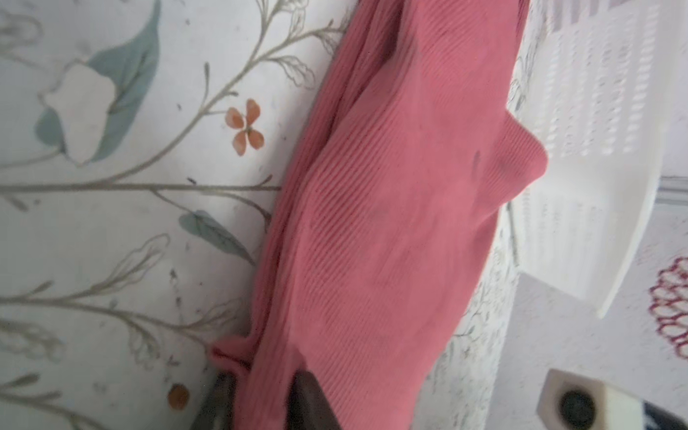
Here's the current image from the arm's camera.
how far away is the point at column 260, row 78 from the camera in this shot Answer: 0.09m
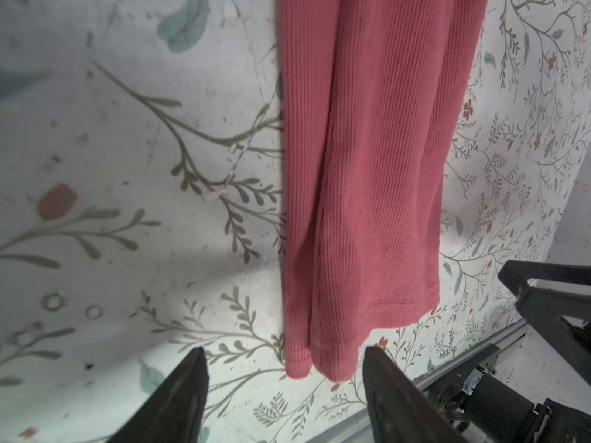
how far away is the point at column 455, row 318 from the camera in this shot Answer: 0.29m
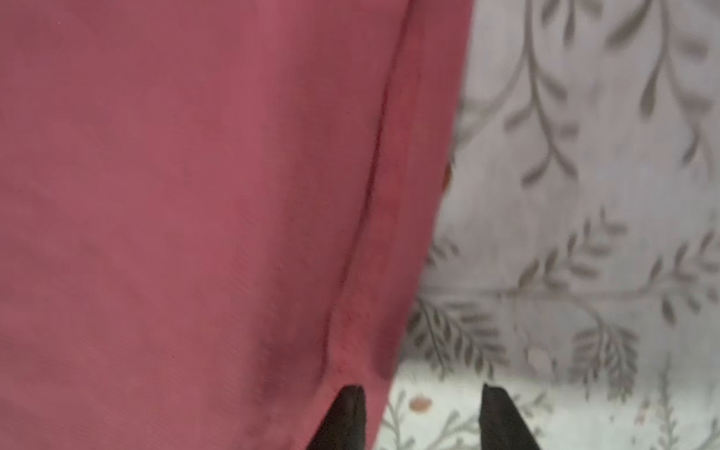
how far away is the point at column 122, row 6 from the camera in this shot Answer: 0.10m
